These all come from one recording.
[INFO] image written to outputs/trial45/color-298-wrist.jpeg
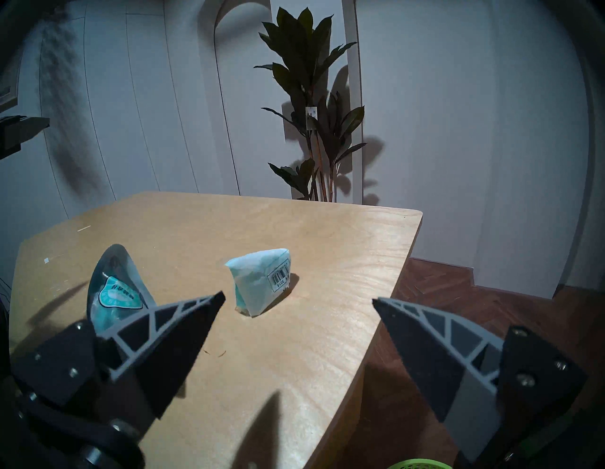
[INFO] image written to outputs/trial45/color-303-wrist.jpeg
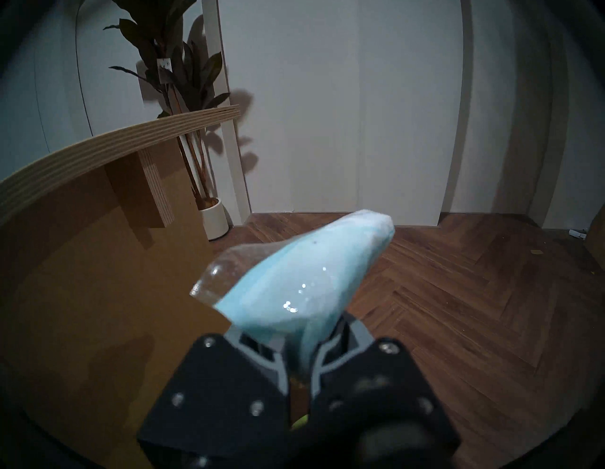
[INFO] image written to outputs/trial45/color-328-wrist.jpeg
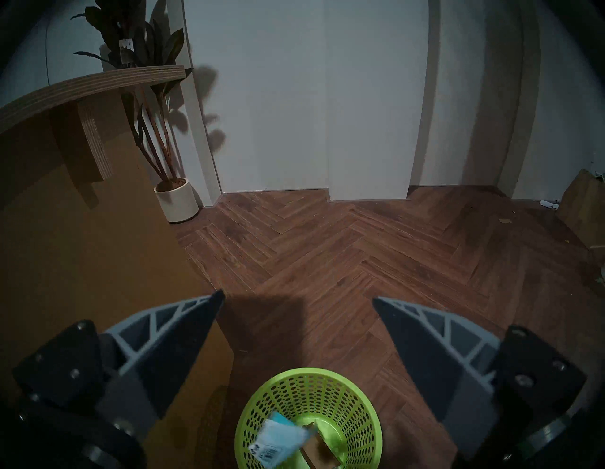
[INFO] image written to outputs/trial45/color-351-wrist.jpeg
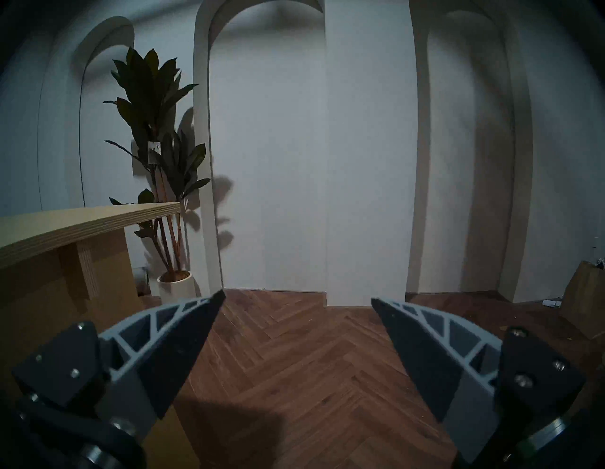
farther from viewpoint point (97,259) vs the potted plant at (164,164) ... the potted plant at (164,164)
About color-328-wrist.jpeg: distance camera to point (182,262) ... 44.6 cm
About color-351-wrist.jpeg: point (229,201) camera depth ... 159.4 cm
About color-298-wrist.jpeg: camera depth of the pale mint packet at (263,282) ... 22.0 cm
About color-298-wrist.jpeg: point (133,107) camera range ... 171.0 cm
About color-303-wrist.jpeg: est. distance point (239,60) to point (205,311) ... 144.4 cm
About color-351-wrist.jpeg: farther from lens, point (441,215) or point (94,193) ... point (94,193)
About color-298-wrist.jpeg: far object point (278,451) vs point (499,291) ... point (499,291)
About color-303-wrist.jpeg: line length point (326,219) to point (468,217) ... 96.3 cm
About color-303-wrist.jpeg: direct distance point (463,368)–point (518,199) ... 142.5 cm
